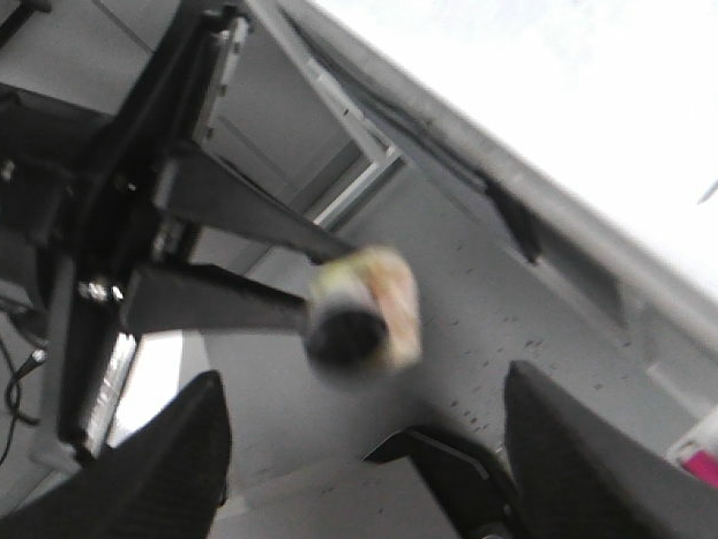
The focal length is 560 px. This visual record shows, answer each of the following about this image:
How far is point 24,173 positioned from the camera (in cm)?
15.6

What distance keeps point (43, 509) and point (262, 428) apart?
4.316ft

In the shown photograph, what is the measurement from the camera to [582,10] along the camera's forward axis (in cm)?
23.8

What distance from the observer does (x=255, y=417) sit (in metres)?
1.35

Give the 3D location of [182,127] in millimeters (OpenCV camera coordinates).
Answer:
(-58, -47, 187)

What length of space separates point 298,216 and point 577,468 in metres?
0.12

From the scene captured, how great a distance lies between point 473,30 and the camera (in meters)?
0.29

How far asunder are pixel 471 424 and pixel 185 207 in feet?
3.36

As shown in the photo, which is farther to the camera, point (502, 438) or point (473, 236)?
point (473, 236)

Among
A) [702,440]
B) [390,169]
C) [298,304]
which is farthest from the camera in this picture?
[390,169]

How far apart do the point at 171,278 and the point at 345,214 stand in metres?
1.26

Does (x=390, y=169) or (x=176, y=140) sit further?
(x=390, y=169)

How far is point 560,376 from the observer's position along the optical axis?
3.484 feet

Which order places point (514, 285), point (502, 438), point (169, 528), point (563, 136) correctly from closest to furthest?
point (169, 528), point (563, 136), point (502, 438), point (514, 285)

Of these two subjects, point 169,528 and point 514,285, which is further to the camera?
point 514,285

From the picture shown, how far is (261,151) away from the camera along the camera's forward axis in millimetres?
1245

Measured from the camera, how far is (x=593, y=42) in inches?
9.39

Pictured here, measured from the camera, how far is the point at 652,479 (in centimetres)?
7.3

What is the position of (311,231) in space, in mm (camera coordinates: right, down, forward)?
(-15, -12, 174)

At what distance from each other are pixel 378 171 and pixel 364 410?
0.56 metres

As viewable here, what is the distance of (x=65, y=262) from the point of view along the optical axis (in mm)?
168

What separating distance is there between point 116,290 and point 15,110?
0.06m

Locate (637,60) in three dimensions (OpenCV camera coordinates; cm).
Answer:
(11.1, -8.3, 22.5)
